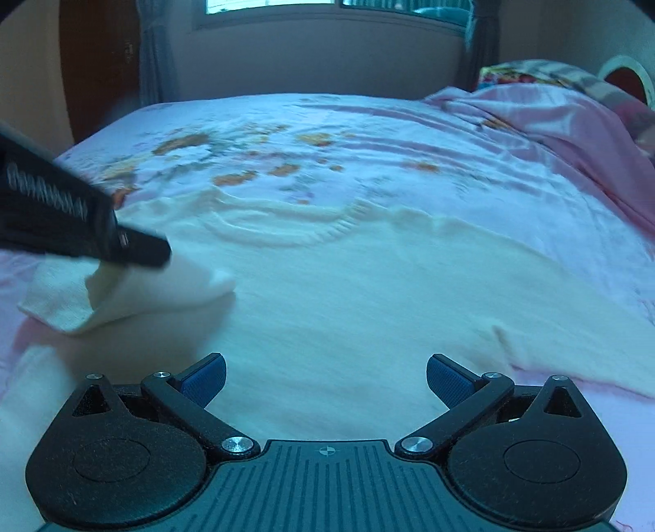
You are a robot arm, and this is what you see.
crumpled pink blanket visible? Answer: yes
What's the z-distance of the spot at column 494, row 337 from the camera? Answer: 8 inches
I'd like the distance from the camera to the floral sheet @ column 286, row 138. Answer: 19 inches
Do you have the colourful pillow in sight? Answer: yes
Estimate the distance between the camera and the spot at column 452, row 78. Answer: 54 inches
